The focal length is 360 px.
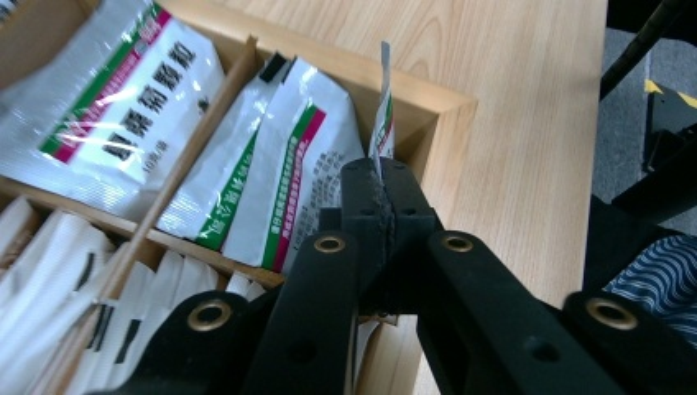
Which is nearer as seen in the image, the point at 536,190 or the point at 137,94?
the point at 137,94

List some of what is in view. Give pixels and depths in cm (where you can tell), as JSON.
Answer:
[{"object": "sachet", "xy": [382, 124]}, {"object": "box", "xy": [426, 106], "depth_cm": 12.0}, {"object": "sachets", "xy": [286, 180], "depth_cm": 11.1}]

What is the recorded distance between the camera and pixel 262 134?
0.111 meters

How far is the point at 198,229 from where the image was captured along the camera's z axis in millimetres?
98

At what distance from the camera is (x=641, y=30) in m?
0.202

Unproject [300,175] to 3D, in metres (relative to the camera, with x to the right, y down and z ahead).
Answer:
(-0.016, -0.007, 0.117)

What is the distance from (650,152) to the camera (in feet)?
3.365

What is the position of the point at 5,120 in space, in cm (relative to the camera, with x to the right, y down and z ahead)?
(-9.1, -2.0, 9.4)

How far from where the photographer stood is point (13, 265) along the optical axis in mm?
98

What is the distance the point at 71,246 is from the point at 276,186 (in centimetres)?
5.6

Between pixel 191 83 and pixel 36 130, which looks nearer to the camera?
pixel 36 130

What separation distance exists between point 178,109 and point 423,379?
0.148 metres

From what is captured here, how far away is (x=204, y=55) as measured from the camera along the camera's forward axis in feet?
0.396

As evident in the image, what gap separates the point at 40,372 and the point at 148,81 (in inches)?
3.24

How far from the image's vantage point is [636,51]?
0.210m

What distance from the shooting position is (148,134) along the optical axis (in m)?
0.111

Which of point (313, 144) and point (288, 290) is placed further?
point (313, 144)
